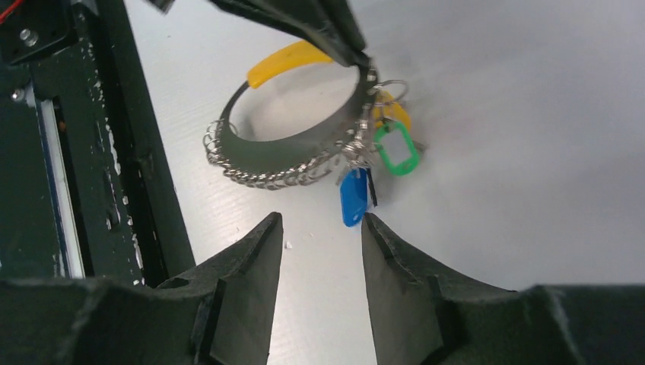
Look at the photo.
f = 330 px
**Question:** How far is the green key at column 398, row 150 from me, looking through this camera? Answer in a sentence.
**Answer:** The green key at column 398, row 150 sits 21.2 cm from the camera.

**Question:** Does the black rail at column 76, row 152 appear closer to the camera than the blue key at column 353, row 198 in this picture? Answer yes or no.
**Answer:** no

**Question:** does the point at column 229, row 165 sit further than 16 cm away from the lens
Answer yes or no.
**Answer:** yes

**Question:** what is distance of the point at column 122, row 113 to the camera
Answer in a sentence.
**Answer:** Along the camera's viewing axis, the point at column 122, row 113 is 28.5 cm out.

**Question:** Which of these is closer to the viewer: the point at column 490, row 225 or the point at column 307, row 138? Answer in a sentence.
**Answer:** Between the point at column 490, row 225 and the point at column 307, row 138, the lens is nearest to the point at column 307, row 138.

**Question:** Tell me the distance between the point at column 307, row 138 and the black rail at column 76, row 152. Answer in a sentence.
**Answer:** The 3D distance between the point at column 307, row 138 and the black rail at column 76, row 152 comes to 21.9 cm.

**Question:** Tell which is farther away: the point at column 471, row 81 or the point at column 98, row 35. Answer in a sentence.
**Answer:** Looking at the point at column 471, row 81 and the point at column 98, row 35, the one further back is the point at column 98, row 35.

**Question:** What's the z-distance of the point at column 596, row 199 from the camera? Answer in a sentence.
**Answer:** The point at column 596, row 199 is at a depth of 20.8 cm.

